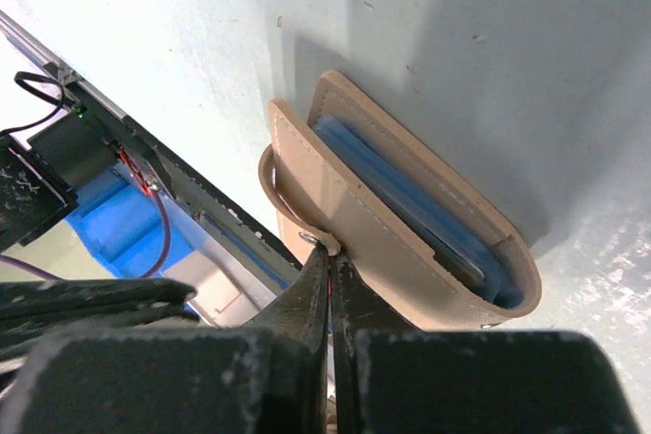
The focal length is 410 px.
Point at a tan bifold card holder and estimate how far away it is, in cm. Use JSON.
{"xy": [333, 213], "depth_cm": 11.6}
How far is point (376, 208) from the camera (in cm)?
9.7
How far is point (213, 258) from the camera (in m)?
0.55
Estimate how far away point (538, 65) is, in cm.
6.3
